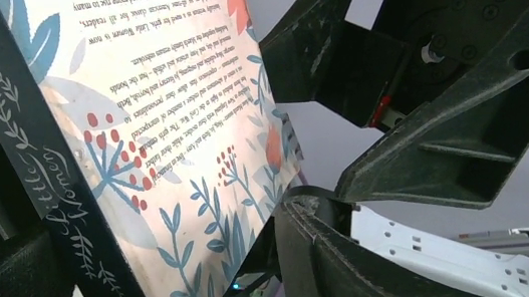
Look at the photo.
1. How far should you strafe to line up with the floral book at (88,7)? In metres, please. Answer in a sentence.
Relative to the jaws, the side-to-side position of the floral book at (88,7) is 0.023 metres left.
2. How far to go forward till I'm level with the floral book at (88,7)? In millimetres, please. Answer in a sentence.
Along the gripper's pointing direction, the floral book at (88,7) lies ahead of the fingertips by 28 millimetres.
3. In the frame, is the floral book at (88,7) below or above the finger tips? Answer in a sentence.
The floral book at (88,7) appears above the finger tips in the frame.
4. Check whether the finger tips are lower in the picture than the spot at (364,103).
Yes.
